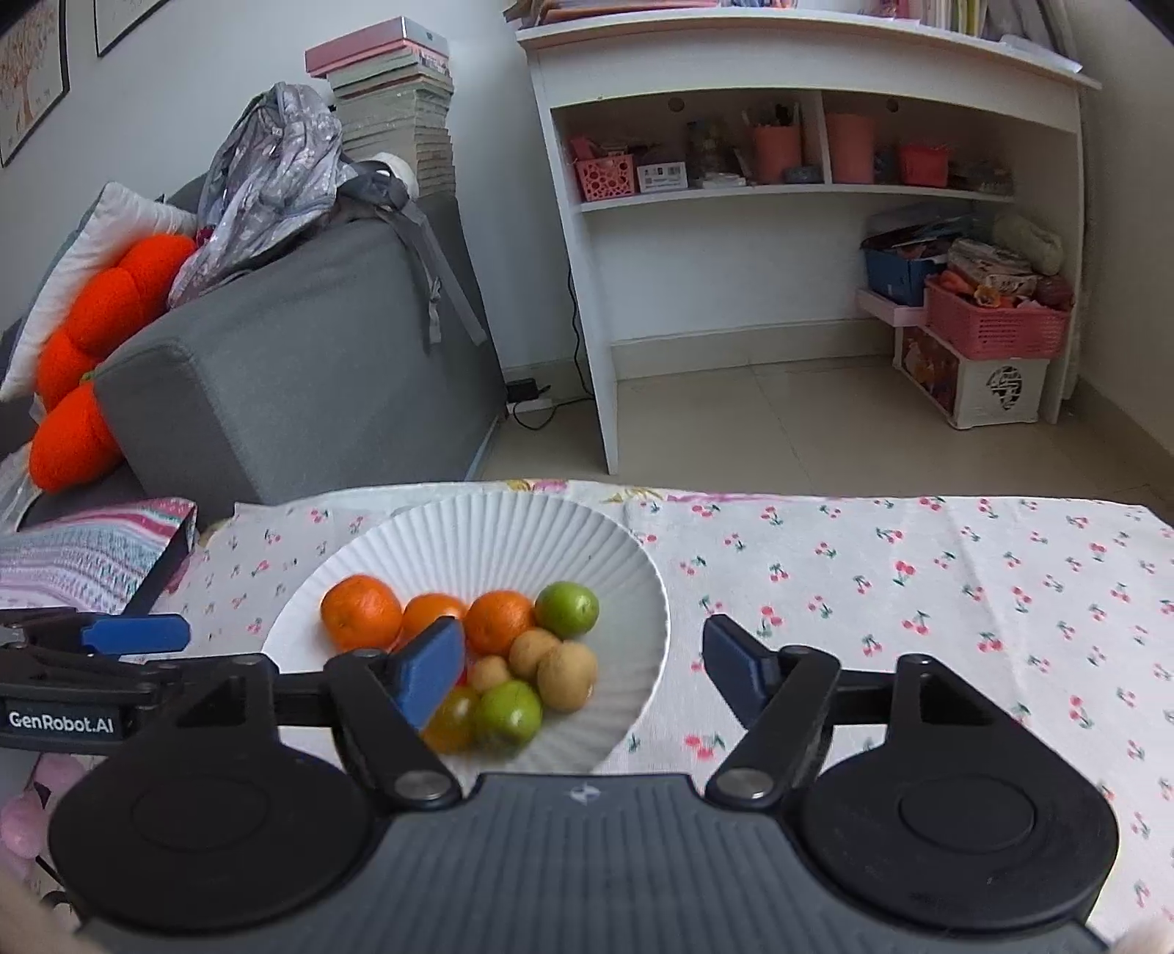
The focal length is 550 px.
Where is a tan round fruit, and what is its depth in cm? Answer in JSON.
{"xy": [569, 671], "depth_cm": 20.7}
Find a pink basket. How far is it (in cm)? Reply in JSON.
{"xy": [980, 332], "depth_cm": 74.6}
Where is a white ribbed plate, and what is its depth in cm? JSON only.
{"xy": [470, 544], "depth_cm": 30.8}
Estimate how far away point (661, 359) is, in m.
1.249
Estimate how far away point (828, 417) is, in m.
1.008
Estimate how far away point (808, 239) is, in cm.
105.6
